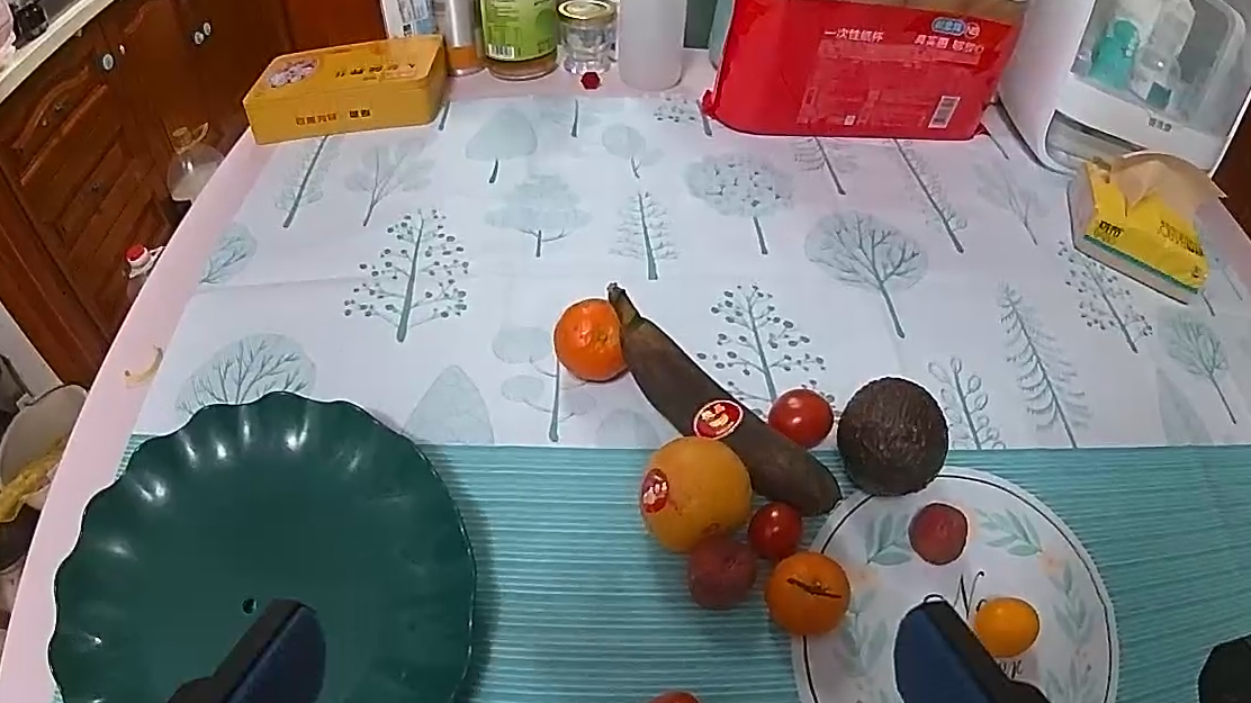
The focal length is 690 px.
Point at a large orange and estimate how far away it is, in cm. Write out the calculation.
Location: (694, 495)
Edge pixels: (641, 513), (745, 467)
Span in pixels = √((745 − 641)² + (513 − 467)²) = 114 px
Physical span ≈ 5.3 cm
Depth = focal length × physical span / span in pixels = 690 × 5.3 / 114 = 32.1 cm
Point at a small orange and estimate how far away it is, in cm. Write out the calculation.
Location: (591, 340)
Edge pixels: (582, 299), (593, 381)
Span in pixels = √((593 − 582)² + (381 − 299)²) = 83 px
Physical span ≈ 4.6 cm
Depth = focal length × physical span / span in pixels = 690 × 4.6 / 83 = 38.2 cm
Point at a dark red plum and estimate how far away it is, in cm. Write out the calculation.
Location: (722, 570)
Edge pixels: (723, 534), (723, 609)
Span in pixels = 609 − 534 = 75 px
Physical span ≈ 3.5 cm
Depth = focal length × physical span / span in pixels = 690 × 3.5 / 75 = 32.2 cm
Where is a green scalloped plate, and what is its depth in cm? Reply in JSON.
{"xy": [214, 529], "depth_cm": 32.8}
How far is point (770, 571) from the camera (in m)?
0.33
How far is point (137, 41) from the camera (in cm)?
117.2
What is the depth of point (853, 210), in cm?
50.3
